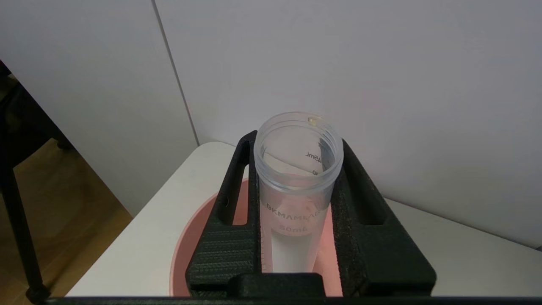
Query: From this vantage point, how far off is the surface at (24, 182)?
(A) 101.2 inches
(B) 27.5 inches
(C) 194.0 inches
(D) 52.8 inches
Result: D
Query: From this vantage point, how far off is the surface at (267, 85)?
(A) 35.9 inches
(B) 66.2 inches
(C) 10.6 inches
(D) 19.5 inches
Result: C
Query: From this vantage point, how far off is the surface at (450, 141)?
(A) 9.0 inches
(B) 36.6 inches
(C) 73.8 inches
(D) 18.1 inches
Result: A
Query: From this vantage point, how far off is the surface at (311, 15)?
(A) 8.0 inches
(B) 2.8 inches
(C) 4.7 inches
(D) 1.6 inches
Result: A
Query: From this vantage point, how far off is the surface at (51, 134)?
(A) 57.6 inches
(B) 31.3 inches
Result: B
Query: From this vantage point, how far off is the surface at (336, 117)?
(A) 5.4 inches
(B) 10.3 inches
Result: B
